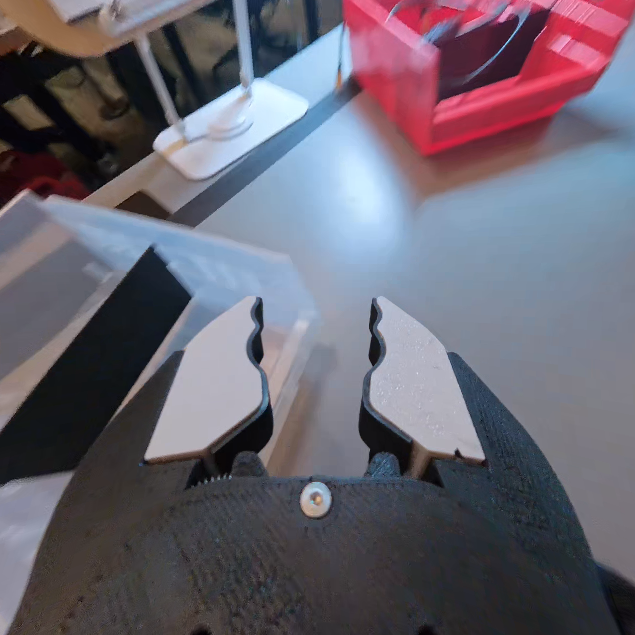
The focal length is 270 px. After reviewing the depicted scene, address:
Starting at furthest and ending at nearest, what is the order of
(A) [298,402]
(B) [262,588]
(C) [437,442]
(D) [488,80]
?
(D) [488,80]
(A) [298,402]
(C) [437,442]
(B) [262,588]

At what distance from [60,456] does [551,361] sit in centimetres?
39.6

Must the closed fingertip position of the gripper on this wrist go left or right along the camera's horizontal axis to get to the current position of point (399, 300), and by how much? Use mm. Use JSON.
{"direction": "right", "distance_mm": 81}

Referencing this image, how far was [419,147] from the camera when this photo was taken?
0.340 meters

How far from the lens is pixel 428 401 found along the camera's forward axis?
74 mm

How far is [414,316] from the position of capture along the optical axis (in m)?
0.252

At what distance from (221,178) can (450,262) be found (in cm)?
32.8

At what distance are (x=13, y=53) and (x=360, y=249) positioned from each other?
5.086 feet

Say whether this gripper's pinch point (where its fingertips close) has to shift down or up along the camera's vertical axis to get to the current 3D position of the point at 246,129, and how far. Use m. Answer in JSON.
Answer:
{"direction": "up", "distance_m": 0.285}

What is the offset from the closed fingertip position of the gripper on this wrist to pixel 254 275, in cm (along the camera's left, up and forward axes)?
(4.8, 2.3, 6.1)

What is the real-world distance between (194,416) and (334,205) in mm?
312

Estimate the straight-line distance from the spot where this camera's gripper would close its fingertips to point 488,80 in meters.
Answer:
0.440

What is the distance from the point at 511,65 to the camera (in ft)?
1.145

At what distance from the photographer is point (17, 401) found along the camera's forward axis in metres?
0.267

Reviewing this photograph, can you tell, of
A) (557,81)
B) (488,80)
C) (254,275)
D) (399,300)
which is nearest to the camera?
(254,275)

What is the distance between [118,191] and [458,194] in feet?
1.550

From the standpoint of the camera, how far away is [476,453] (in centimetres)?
6.2

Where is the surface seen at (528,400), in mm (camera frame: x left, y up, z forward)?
(-165, -65, 208)

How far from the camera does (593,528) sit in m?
0.172

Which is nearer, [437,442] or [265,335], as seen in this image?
[437,442]

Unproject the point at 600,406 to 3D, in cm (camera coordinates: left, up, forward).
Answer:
(-21.2, -6.7, 20.0)

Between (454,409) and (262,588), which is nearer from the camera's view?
(262,588)

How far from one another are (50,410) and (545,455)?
357 millimetres

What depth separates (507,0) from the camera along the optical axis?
1.105 feet

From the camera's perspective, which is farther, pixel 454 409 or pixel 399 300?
pixel 399 300

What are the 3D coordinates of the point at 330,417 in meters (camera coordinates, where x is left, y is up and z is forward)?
(-0.011, -0.084, 0.224)

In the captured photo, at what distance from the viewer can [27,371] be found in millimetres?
280
